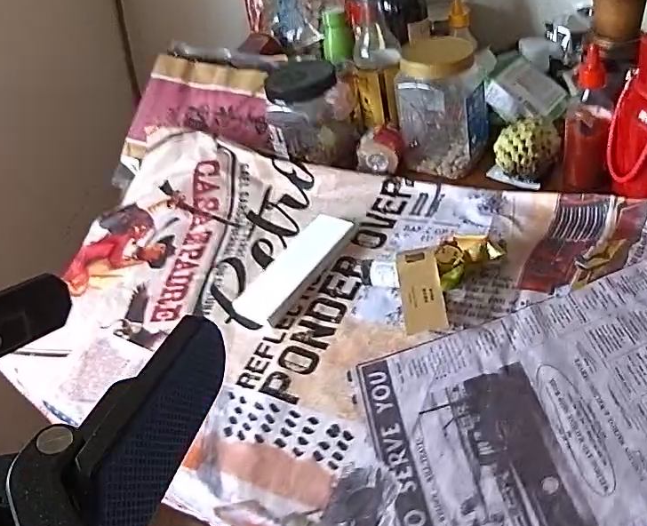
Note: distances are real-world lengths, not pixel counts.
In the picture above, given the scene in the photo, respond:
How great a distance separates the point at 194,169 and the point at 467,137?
1.161ft

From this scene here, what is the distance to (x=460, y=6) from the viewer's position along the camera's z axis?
69.0 centimetres

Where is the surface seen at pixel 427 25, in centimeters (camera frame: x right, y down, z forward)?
(13.6, -32.6, 69.5)

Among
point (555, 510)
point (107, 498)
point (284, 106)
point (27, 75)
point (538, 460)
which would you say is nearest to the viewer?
point (107, 498)

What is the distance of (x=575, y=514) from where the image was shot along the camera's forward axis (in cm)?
33.3

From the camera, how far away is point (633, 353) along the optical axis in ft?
1.356

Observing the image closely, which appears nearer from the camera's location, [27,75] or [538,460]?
[538,460]

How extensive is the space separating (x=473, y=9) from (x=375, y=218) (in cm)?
42.7

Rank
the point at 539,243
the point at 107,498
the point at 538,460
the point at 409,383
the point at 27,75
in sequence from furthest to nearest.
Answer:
the point at 27,75, the point at 539,243, the point at 409,383, the point at 538,460, the point at 107,498

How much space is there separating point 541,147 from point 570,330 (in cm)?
23.9

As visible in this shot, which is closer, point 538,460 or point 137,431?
point 137,431

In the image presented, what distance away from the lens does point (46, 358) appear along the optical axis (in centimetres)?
58.6

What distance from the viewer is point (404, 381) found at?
463 millimetres

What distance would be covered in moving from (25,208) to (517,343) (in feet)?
3.272

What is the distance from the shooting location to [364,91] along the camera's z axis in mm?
704

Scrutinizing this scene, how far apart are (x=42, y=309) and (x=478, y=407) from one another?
1.165ft

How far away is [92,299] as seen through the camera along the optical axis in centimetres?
64.3

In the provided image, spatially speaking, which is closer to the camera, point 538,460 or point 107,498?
point 107,498

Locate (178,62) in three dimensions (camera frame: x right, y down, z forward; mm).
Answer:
(-243, -306, 816)

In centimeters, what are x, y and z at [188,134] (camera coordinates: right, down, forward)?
(-18.8, -16.7, 72.2)

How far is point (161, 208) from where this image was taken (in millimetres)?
711

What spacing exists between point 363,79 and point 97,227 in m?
0.420

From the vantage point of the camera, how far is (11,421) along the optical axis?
1.037 m
